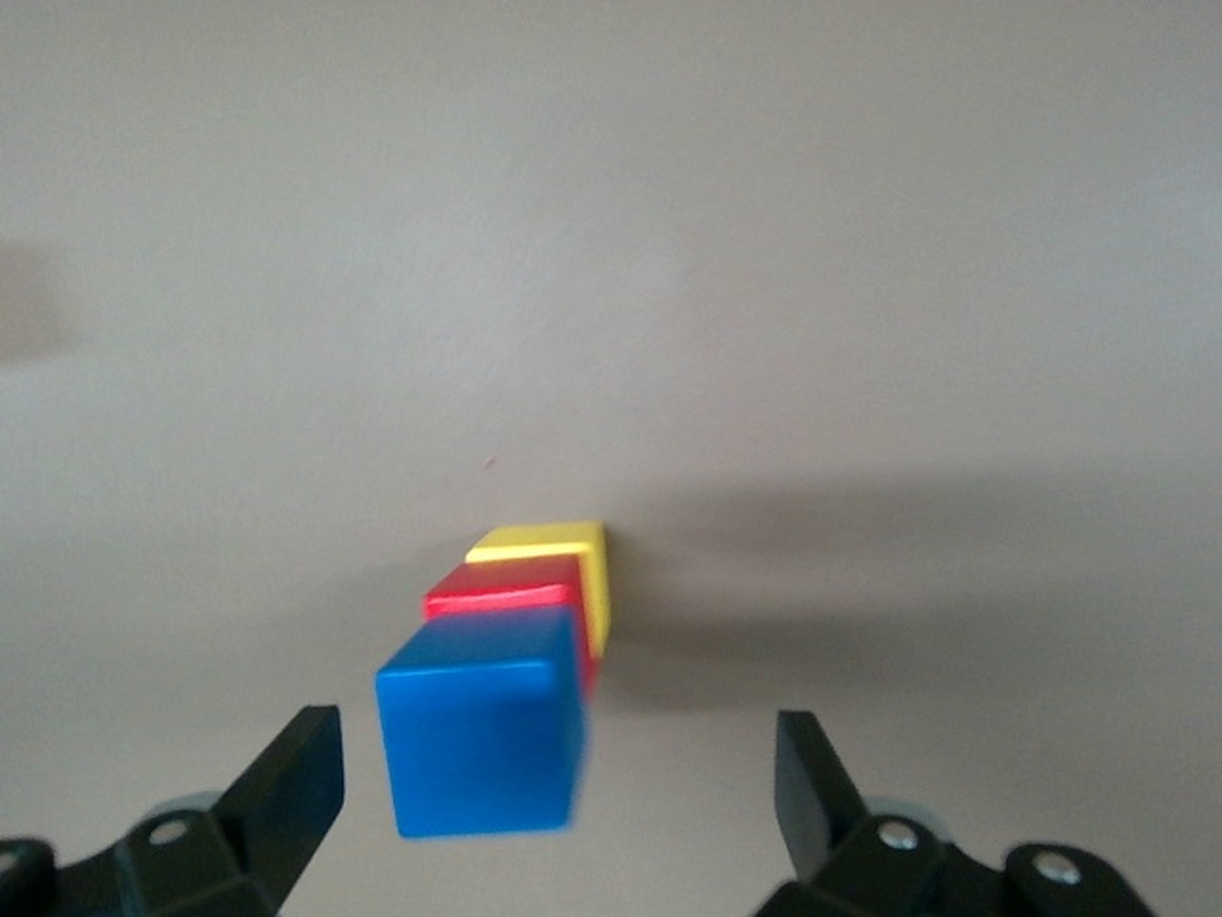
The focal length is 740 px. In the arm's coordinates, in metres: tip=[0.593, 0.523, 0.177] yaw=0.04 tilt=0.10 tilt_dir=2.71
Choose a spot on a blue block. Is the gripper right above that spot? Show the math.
Blue block: pixel (484, 723)
Spot straight below the gripper: (623, 564)
Error right in the picture ≈ -0.024 m
Error up in the picture ≈ -0.008 m
Picture right, in the arm's axes = (cos(yaw), sin(yaw)) = (cos(0.04), sin(0.04)) = (0.999, 0.040)
Picture up, in the arm's axes = (-sin(yaw), cos(yaw)) = (-0.040, 0.999)
Move = error right × picture right + error up × picture up = -0.024 × (0.999, 0.040) + (-0.008) × (-0.040, 0.999) = (-0.024, -0.009) m
Target = tip + move = (0.593, 0.523) + (-0.024, -0.009) = (0.569, 0.514) m
Length of the move = √((-0.024)² + (-0.009)²) = 0.026 m
Lined up (within 0.02 m)? 0.026 ≥ 0.02, so no
